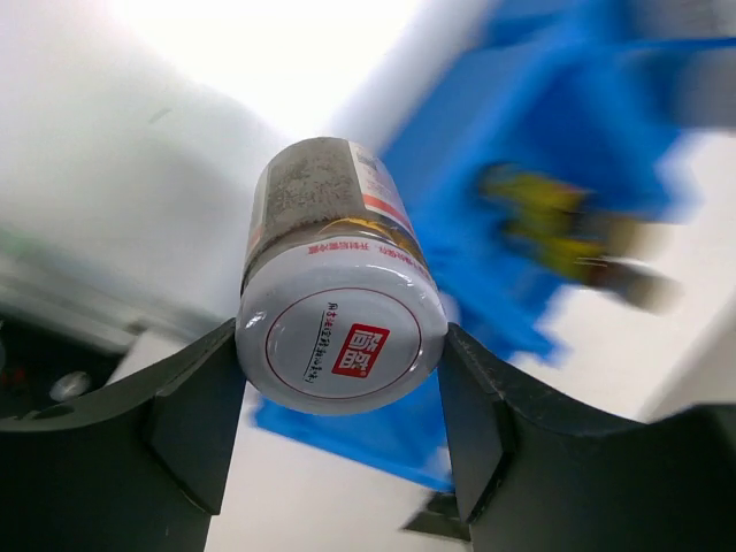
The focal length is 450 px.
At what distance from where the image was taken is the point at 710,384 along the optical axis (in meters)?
0.735

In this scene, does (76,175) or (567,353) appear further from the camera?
(567,353)

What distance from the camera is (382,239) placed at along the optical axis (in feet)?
0.395

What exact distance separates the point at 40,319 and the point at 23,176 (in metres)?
0.098

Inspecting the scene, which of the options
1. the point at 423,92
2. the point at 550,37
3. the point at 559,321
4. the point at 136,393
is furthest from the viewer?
the point at 559,321

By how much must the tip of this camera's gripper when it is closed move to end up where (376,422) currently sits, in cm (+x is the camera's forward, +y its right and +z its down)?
(23.5, 2.0, 10.4)

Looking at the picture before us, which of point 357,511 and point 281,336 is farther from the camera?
point 357,511

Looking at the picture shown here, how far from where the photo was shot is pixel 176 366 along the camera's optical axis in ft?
0.332

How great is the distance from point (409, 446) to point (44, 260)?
1.021ft

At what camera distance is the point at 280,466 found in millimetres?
445

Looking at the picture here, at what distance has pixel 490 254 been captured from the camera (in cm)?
43.4

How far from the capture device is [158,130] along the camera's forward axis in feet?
0.939

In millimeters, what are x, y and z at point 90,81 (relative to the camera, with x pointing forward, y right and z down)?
(262, -158, -117)

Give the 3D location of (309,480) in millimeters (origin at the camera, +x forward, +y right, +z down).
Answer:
(470, -52, 209)

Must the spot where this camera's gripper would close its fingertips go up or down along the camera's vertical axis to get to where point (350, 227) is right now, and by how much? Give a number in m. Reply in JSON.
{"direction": "up", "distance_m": 0.031}

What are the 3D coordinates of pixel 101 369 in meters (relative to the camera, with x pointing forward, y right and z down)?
(0.333, -0.191, 0.066)

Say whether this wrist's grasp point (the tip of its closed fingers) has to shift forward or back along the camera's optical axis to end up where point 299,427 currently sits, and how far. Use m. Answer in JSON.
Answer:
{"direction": "forward", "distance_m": 0.141}

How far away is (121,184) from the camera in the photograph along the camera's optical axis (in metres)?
0.292

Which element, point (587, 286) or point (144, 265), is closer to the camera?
point (144, 265)

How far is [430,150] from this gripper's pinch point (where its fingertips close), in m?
0.190

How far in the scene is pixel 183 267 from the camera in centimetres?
33.0

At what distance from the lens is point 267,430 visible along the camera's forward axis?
0.925ft

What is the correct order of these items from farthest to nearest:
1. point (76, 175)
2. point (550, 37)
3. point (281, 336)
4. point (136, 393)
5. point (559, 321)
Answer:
point (559, 321), point (76, 175), point (550, 37), point (281, 336), point (136, 393)

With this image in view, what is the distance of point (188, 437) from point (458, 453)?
0.064 m

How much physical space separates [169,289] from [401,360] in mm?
255

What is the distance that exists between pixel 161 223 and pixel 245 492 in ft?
0.927

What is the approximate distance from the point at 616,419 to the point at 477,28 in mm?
344
